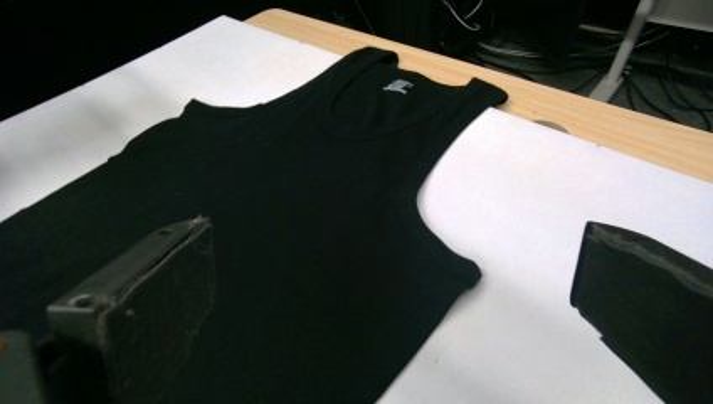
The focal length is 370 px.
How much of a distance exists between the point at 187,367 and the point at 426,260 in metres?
0.17

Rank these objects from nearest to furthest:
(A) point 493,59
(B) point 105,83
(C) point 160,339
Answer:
(C) point 160,339
(B) point 105,83
(A) point 493,59

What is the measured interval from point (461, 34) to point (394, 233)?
158.0 cm

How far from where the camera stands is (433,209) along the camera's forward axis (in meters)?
0.29

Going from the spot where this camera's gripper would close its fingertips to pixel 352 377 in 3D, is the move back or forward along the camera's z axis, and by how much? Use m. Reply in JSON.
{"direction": "forward", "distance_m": 0.107}

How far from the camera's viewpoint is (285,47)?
1.684 ft

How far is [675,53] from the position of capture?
1.39 meters

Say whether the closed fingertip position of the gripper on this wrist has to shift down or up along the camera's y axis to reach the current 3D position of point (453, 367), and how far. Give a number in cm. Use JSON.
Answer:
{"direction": "down", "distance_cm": 9.0}

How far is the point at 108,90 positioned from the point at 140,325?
0.57 meters

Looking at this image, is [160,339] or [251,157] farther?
[251,157]

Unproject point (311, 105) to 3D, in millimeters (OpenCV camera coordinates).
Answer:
(-48, -109, 407)

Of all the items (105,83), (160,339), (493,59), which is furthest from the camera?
(493,59)

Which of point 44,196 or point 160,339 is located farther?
point 44,196

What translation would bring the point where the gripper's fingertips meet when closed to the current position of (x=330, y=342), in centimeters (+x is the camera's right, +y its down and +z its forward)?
(-2.5, 8.1, 12.2)

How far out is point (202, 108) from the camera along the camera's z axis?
0.43 metres

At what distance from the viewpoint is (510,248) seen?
26.3 centimetres

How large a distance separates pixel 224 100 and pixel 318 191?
0.21 m

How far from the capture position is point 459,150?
33.5 centimetres

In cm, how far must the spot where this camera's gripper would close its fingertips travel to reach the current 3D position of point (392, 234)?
16.9

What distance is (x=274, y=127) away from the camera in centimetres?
39.0

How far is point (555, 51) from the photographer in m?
1.39

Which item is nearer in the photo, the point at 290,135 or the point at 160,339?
the point at 160,339

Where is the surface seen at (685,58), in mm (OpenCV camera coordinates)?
(1251, -551, 1377)

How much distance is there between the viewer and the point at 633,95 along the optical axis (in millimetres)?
1370

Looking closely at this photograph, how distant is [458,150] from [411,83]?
0.12m

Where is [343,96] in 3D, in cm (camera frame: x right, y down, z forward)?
(-1.3, -12.1, 41.4)

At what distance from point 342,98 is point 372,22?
1.22 m
